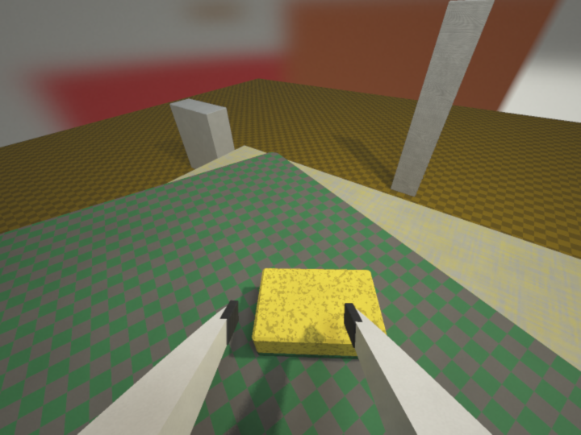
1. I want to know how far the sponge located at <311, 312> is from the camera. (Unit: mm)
173 mm
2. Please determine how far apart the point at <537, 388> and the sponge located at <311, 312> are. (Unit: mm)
165 mm
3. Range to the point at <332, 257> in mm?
253 mm
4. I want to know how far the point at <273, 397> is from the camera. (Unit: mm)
161 mm
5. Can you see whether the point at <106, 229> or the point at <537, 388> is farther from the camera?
the point at <106, 229>
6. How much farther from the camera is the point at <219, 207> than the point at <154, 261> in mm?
69 mm
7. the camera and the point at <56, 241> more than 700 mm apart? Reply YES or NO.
NO
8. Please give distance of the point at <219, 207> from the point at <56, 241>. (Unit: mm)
199 mm
